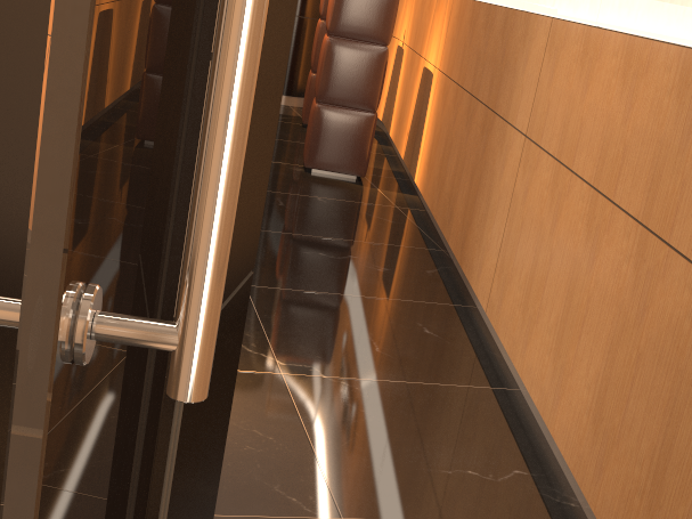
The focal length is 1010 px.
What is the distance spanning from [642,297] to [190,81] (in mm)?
2035

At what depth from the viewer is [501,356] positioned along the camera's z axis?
4.40m

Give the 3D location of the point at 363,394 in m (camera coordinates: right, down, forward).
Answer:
(0.06, 0.50, 3.74)

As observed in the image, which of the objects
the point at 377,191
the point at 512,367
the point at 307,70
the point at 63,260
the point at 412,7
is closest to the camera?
the point at 63,260

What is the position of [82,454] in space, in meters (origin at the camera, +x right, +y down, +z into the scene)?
(-0.18, 0.13, 0.69)

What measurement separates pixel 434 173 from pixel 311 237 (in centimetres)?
121

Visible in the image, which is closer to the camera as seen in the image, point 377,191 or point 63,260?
point 63,260

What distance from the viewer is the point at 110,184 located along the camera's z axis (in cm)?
61

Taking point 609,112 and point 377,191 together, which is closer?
point 609,112

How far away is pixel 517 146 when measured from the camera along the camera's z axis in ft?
14.8

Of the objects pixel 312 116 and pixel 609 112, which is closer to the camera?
pixel 609 112

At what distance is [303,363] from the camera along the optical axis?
3.93 metres

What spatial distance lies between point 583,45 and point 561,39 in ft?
1.06

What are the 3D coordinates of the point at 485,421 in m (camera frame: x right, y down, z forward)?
(0.51, 0.59, 3.70)

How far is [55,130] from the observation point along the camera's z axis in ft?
1.60

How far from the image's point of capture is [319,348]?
4.11 meters

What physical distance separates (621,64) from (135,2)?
293 cm

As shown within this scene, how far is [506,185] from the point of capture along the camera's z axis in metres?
4.59

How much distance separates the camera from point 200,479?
1.73m

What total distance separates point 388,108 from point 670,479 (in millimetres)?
7626

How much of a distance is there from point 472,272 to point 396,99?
4541 millimetres

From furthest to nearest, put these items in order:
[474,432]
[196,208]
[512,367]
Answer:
[512,367] > [474,432] > [196,208]

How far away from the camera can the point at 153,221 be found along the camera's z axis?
0.91 metres
